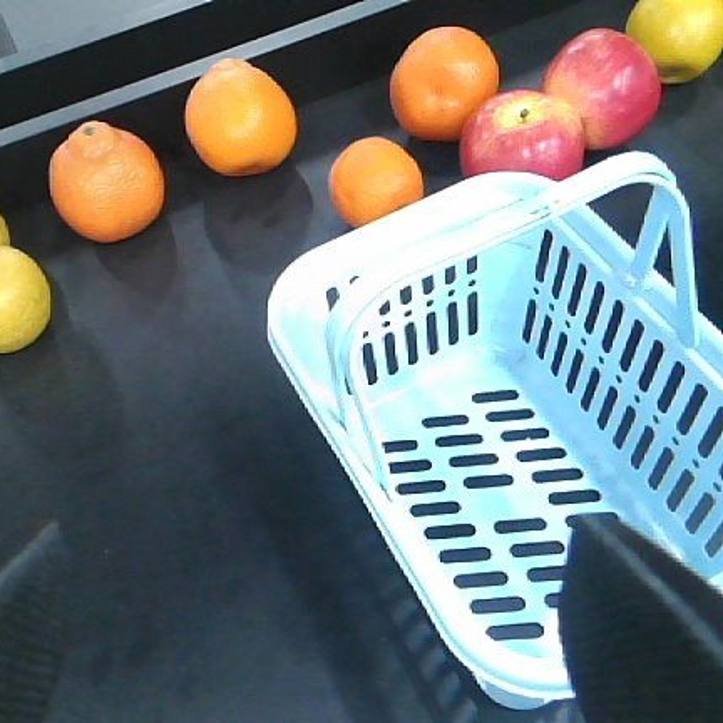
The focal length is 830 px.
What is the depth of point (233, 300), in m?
0.671
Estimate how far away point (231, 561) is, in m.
0.541
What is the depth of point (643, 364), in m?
0.473
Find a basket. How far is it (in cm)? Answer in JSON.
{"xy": [506, 372], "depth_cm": 59.4}
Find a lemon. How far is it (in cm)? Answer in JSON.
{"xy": [683, 34], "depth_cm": 69.0}
